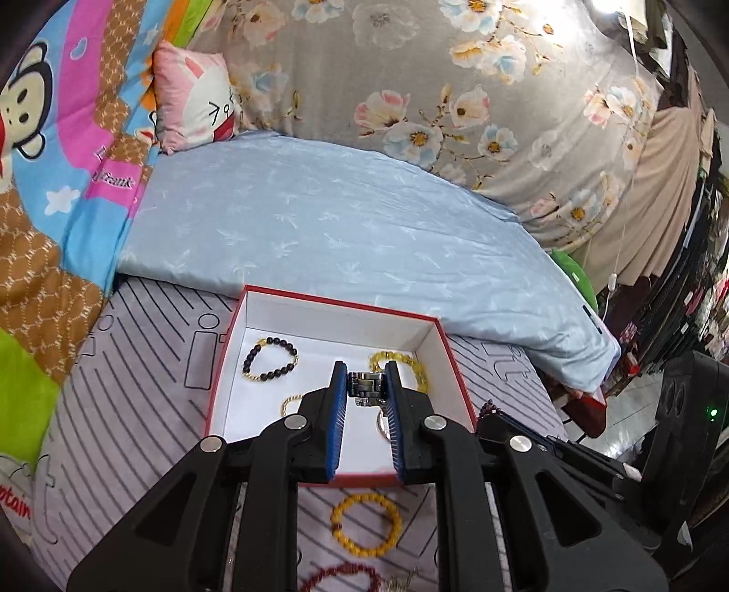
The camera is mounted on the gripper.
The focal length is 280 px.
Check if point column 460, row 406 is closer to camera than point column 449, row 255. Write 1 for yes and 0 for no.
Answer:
1
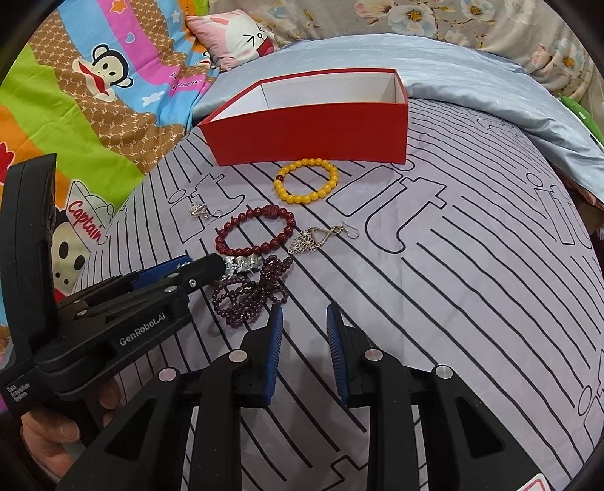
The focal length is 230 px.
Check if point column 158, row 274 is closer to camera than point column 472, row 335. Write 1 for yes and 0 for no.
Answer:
0
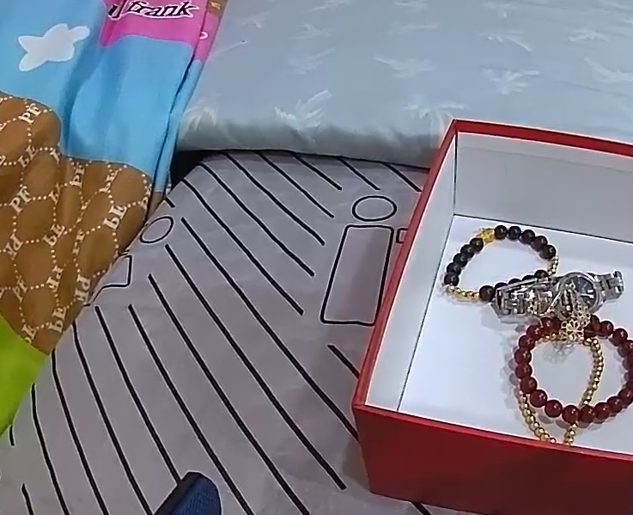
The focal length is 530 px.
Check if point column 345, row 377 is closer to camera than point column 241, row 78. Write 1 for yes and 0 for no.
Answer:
1
